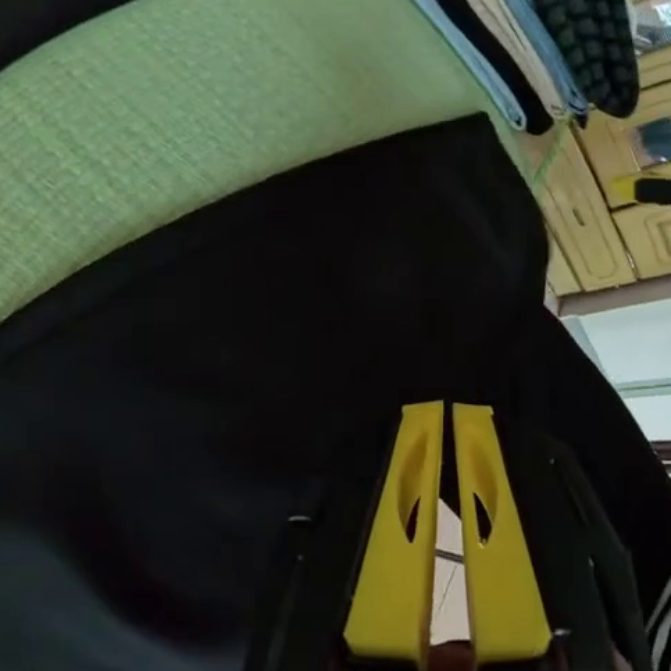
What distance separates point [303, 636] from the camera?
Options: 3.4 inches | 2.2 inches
2.2 inches

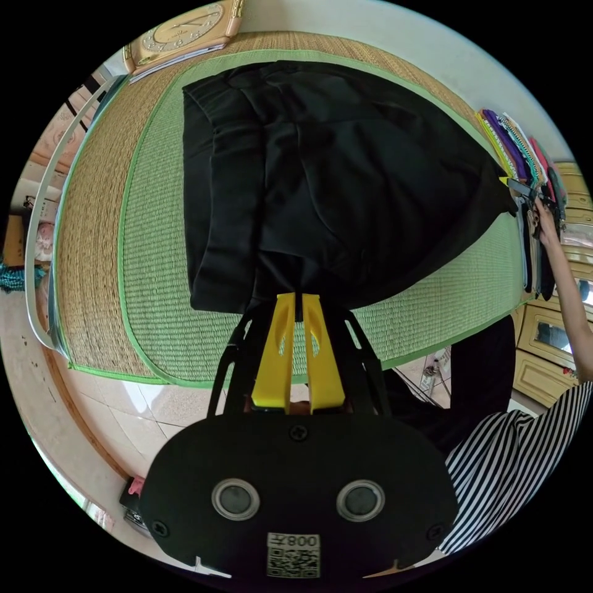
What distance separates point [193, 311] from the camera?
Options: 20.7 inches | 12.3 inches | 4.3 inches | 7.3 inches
7.3 inches

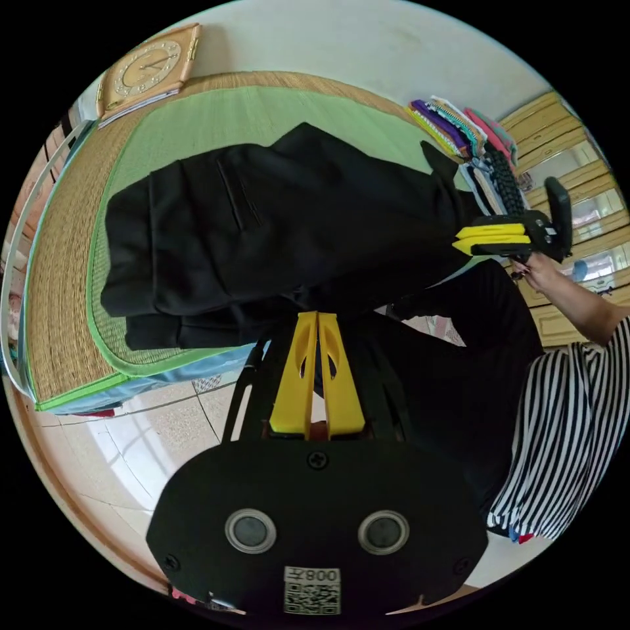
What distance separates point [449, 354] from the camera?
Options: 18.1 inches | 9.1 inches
9.1 inches

